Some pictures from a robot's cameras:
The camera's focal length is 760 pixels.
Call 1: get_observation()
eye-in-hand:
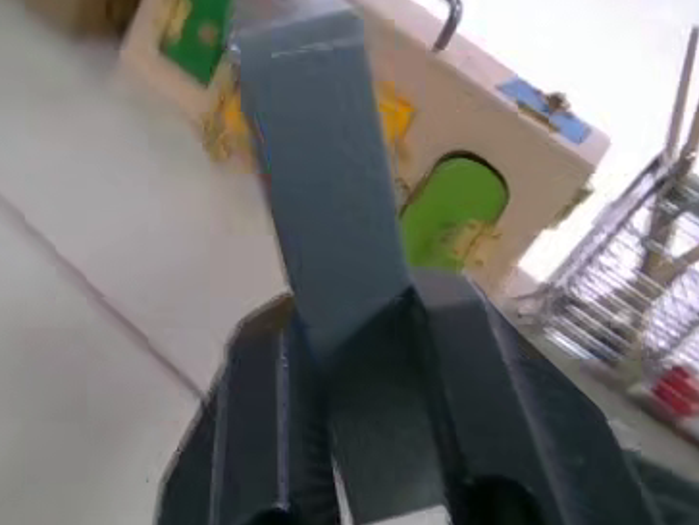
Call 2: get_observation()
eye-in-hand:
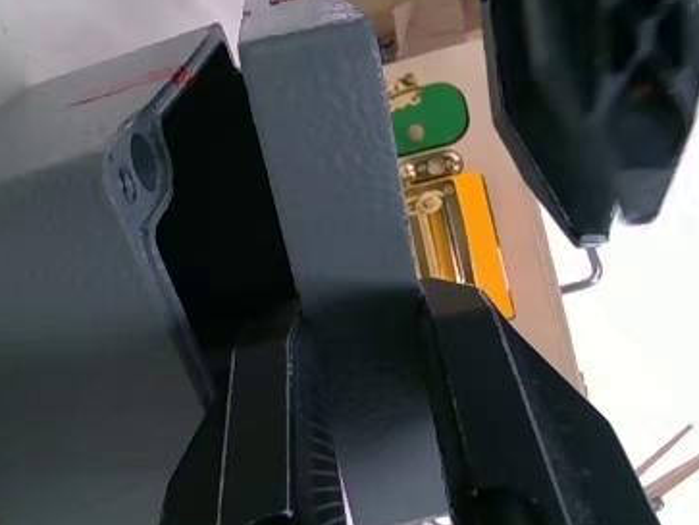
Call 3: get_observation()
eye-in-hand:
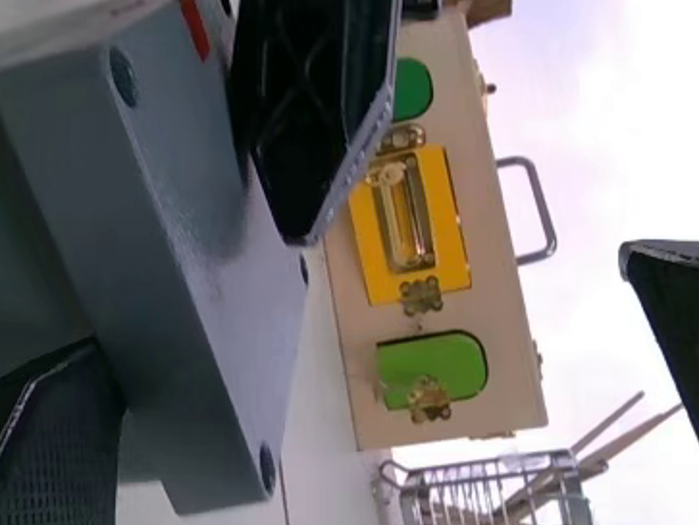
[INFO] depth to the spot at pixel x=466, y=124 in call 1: 43 centimetres
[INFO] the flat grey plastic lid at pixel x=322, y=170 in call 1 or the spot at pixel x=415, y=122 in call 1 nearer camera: the flat grey plastic lid at pixel x=322, y=170 in call 1
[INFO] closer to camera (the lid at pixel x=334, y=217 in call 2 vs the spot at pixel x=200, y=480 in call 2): the spot at pixel x=200, y=480 in call 2
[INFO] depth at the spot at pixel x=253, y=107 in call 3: 13 centimetres
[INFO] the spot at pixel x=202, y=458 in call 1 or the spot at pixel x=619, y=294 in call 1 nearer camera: the spot at pixel x=202, y=458 in call 1
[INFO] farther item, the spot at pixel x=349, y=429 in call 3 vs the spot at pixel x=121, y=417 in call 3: the spot at pixel x=349, y=429 in call 3
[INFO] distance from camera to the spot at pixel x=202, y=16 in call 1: 45 centimetres
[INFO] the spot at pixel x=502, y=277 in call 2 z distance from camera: 49 centimetres
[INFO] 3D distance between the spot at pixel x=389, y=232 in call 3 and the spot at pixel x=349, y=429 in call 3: 13 centimetres
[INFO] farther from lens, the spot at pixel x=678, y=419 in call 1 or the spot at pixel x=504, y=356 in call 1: the spot at pixel x=678, y=419 in call 1
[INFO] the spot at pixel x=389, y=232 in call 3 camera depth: 51 centimetres
